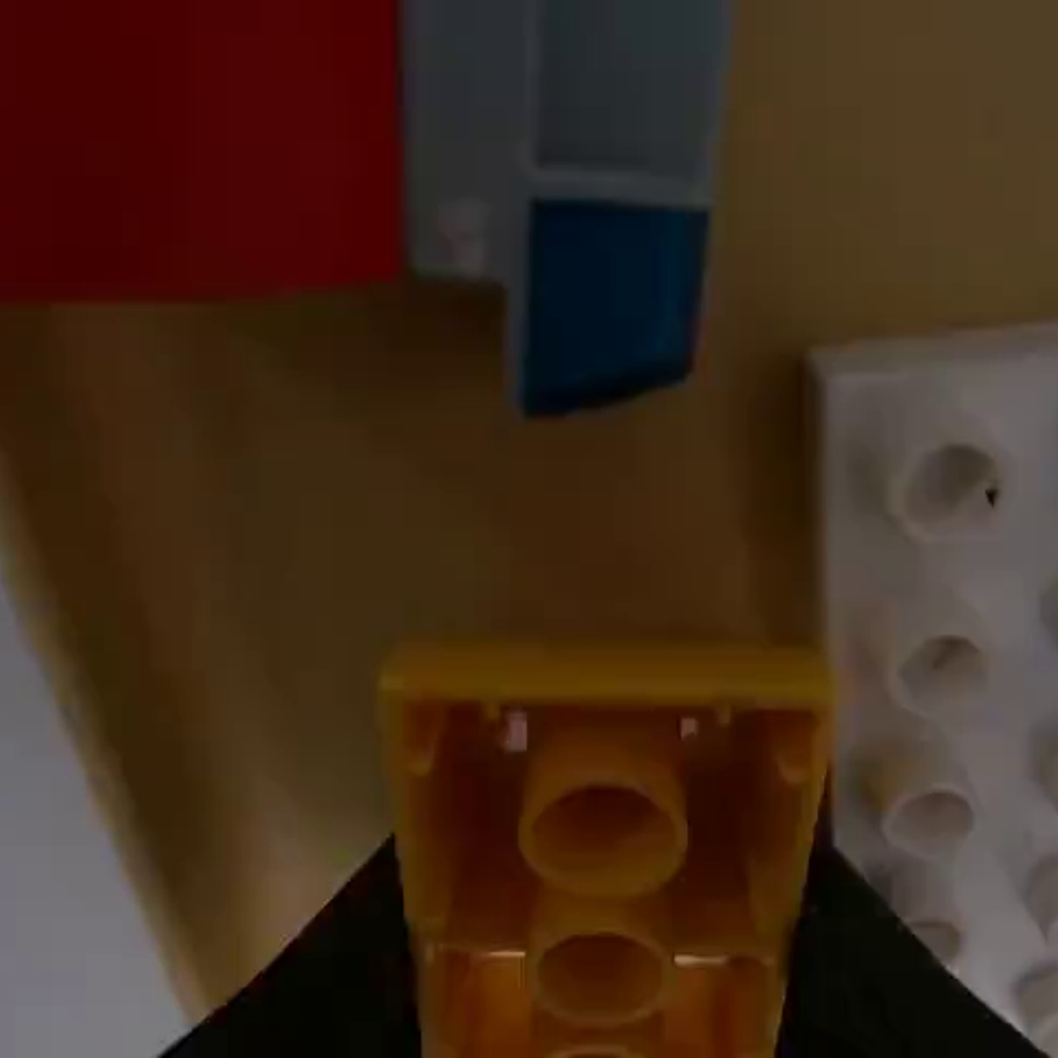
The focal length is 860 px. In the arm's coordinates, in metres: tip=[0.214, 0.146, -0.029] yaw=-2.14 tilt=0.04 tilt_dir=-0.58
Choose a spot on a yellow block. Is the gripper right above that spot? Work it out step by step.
Yellow block: pixel (602, 739)
Where the gripper would land: (602, 849)
Gap right in the image: about 0.000 m
Gap up in the image: about 0.028 m
Image right, in the arm's axes = (cos(yaw), sin(yaw)) = (cos(-2.14), sin(-2.14)) = (-0.539, -0.842)
Image up, in the arm's axes = (-sin(yaw), cos(yaw)) = (0.842, -0.539)
Move = gap right * image right + gap up * image up = 0.000 * (-0.539, -0.842) + 0.028 * (0.842, -0.539) = (0.024, -0.015) m
Goal = tip + move = (0.214, 0.146) + (0.024, -0.015) = (0.238, 0.131) m
Distance to move = sqrt(0.024^2 + (-0.015)^2) = 0.028 m
Lined up (within 0.02 m)? 0.028 >= 0.02, so no
